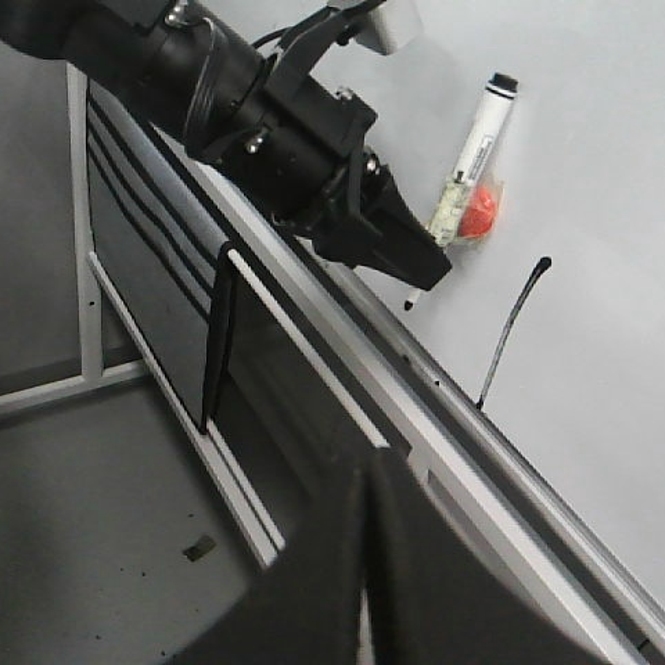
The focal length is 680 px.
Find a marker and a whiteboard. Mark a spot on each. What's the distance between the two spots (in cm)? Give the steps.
Marker: pixel (498, 100), depth ~ 34.2 cm
Whiteboard: pixel (651, 166), depth ~ 28.5 cm
Gap across the image ~ 7.1 cm
Depth gap = 34.2 - 28.5 = 5.7 cm
Straight-line distance = sqrt(gap across the image**2 + depth gap**2) = sqrt(7.1**2 + 5.7**2) = 9.1 cm
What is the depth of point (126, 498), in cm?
122.1
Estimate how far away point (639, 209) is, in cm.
29.5
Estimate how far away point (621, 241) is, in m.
0.305
